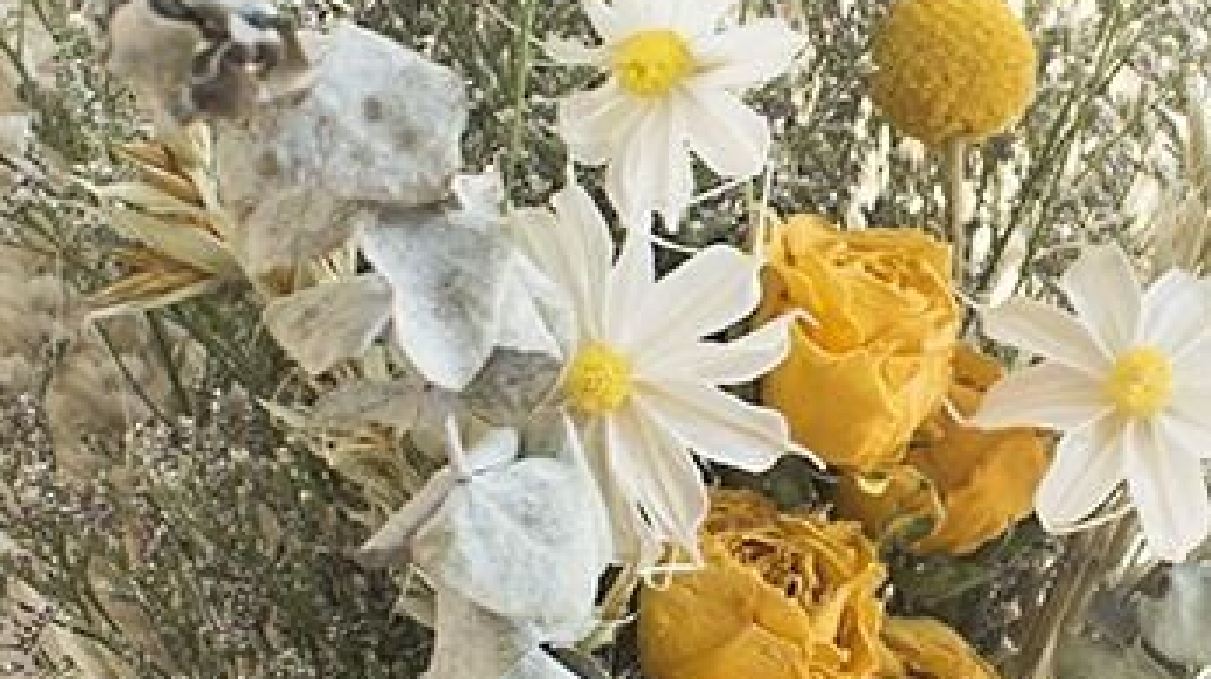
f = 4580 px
In this image, the depth of the white daisy flower at <656, 369> is roughly 66.8 centimeters.
The direct distance between the spot at pixel <400, 264> and the spot at pixel <911, 551> works out to 12.8 centimeters.
The spot at pixel <180, 547> and the white daisy flower at <656, 369> sit about 9.2 centimeters from each other.
In this image, the depth of the spot at pixel <180, 547> is roughly 71.6 centimeters.
In camera coordinates, the yellow dried rose at <768, 628> has a depth of 68.7 centimeters.
The spot at pixel <911, 551> is at a depth of 73.0 centimeters.
